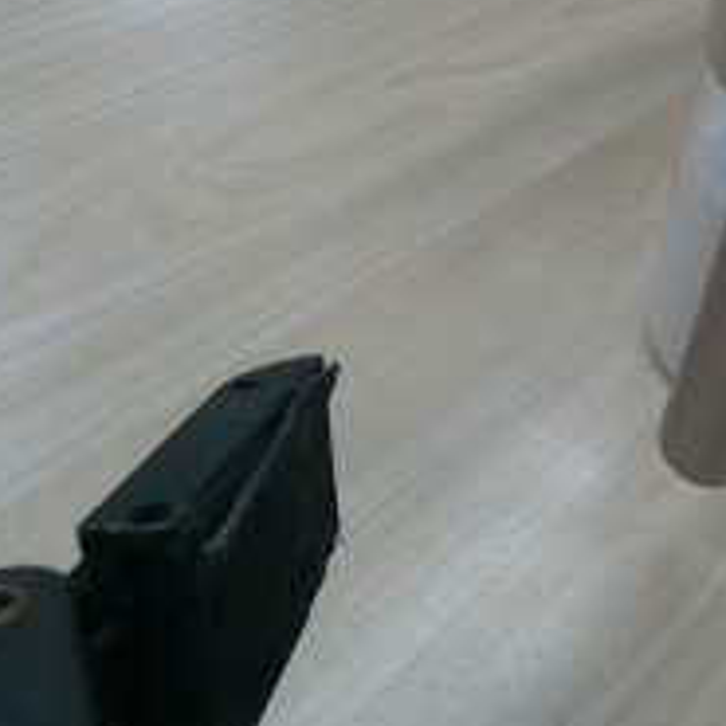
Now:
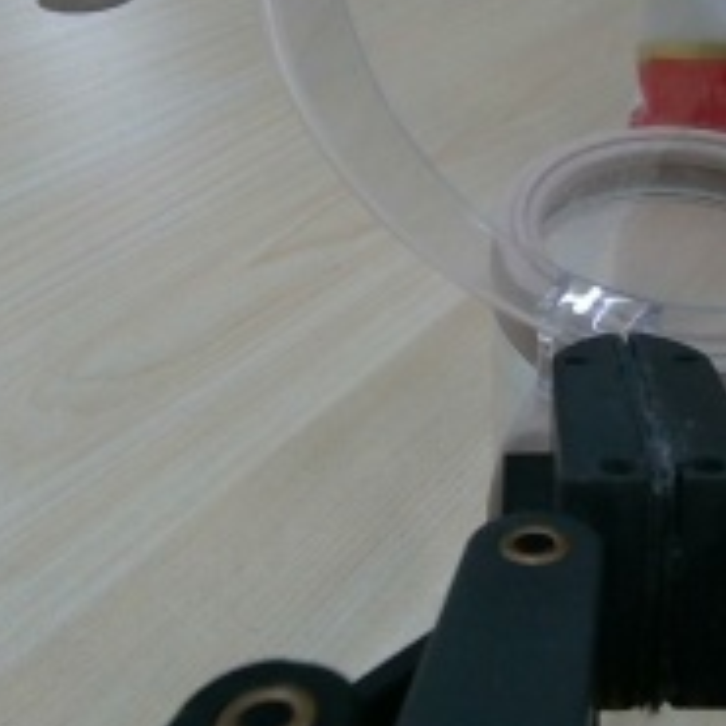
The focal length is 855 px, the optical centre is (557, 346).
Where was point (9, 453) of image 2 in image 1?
[158, 222]
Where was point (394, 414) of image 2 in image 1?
[540, 229]
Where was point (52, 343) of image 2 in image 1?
[197, 131]
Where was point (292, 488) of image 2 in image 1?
[439, 283]
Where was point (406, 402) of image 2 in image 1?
[552, 220]
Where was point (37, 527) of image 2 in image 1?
[187, 290]
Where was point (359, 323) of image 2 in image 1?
[502, 146]
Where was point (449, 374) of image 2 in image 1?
[595, 200]
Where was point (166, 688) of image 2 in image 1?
hidden
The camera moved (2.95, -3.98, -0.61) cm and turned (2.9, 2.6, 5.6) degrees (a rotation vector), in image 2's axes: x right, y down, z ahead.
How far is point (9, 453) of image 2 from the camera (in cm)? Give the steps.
Same point in image 1: (158, 222)
Lens distortion: small
Corrected for the turn = (158, 222) rotated by (-2.9, -2.6, -5.6) degrees = (104, 306)
Shift in y = 306 - 453 = -147 px
Pixels from centre = 306 - 346 = -40 px
Depth = (focal length * move down - pixels from centre * move ahead) / shift = (855 * (-3.98) - (-40) * (-0.61)) / (-147) = (-3402.9 - 24.4) / (-147) = -3427.3 / (-147) = 23.3 cm
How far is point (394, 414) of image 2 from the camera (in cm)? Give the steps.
Same point in image 1: (540, 229)
Lens distortion: small
Corrected for the turn = (540, 229) rotated by (-2.9, -2.6, -5.6) degrees = (492, 277)
Shift in y = 277 - 414 = -137 px
Pixels from centre = 277 - 346 = -69 px
Depth = (focal length * move down - pixels from centre * move ahead) / shift = (855 * (-3.98) - (-69) * (-0.61)) / (-137) = (-3402.9 - 42.09) / (-137) = -3444.99 / (-137) = 25.1 cm
